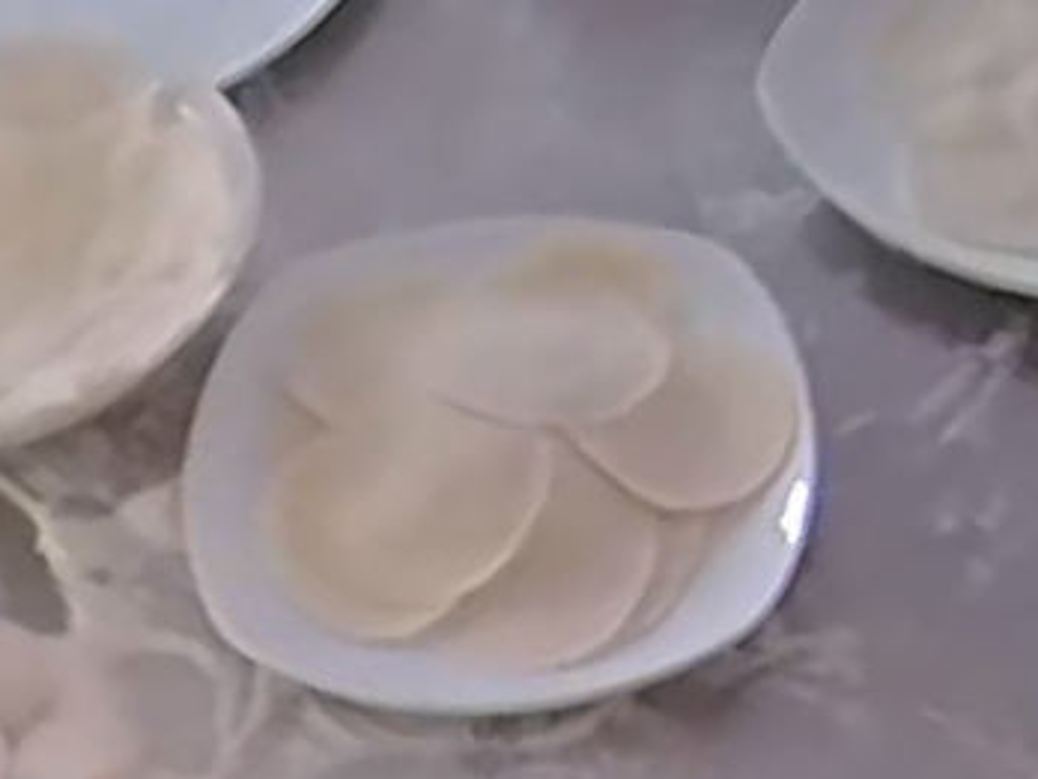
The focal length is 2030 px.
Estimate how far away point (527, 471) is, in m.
0.596
